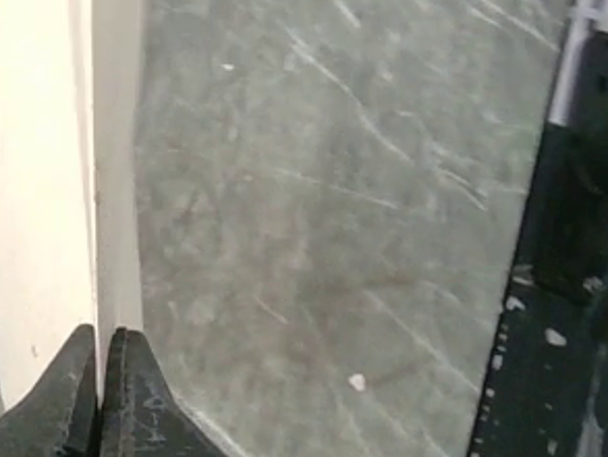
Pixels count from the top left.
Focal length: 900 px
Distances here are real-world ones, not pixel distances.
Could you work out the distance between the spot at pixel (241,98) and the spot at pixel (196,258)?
Straight line: 11.5 centimetres.
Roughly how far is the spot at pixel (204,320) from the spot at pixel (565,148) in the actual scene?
Best guess: 27.4 centimetres.
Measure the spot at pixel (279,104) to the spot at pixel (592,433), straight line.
I get 27.7 centimetres.
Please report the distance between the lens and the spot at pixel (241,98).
Depth: 58.8 centimetres.
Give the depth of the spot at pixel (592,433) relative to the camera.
That's 56.9 centimetres.
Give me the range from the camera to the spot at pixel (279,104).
Depth: 59.4 centimetres.
